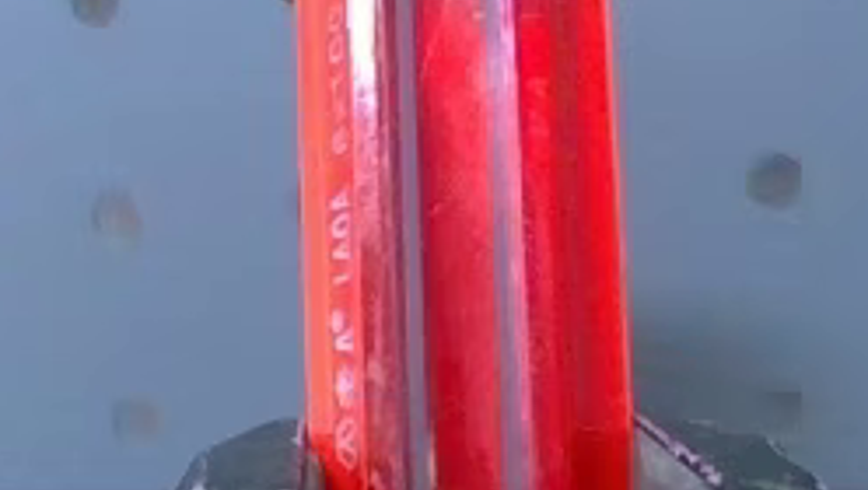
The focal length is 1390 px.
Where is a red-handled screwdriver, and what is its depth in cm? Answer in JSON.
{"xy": [460, 302], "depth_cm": 9.3}
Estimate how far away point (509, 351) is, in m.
0.093
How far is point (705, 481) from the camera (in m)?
0.089
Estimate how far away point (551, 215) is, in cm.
9.4
